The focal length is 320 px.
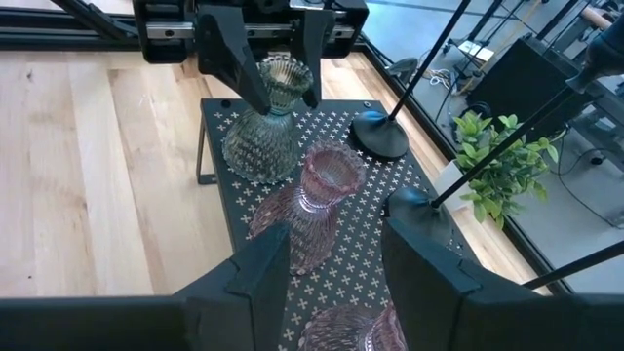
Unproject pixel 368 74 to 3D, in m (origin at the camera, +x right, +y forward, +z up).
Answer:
(0.130, 0.699, 0.228)

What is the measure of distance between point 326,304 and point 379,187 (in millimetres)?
133

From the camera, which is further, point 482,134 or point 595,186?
point 595,186

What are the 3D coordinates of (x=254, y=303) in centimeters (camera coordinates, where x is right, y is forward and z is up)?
(-1.0, 5.8, -2.3)

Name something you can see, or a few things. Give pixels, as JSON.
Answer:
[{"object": "pink glass holders", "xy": [317, 200]}]

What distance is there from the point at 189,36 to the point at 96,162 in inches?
9.68

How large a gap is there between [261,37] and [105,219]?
0.860 feet

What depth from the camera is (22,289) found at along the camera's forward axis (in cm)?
28.8

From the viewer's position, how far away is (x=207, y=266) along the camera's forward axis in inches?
13.78

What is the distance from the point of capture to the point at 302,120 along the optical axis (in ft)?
1.114

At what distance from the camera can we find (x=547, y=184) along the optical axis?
2.191 meters

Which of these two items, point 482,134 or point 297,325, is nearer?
point 297,325

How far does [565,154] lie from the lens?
2.513 meters

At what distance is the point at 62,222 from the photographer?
33.0cm

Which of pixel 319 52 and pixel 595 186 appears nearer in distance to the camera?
pixel 319 52

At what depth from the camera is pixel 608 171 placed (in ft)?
8.386

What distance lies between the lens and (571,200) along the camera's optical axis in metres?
2.167

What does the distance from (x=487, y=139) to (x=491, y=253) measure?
7.22 inches
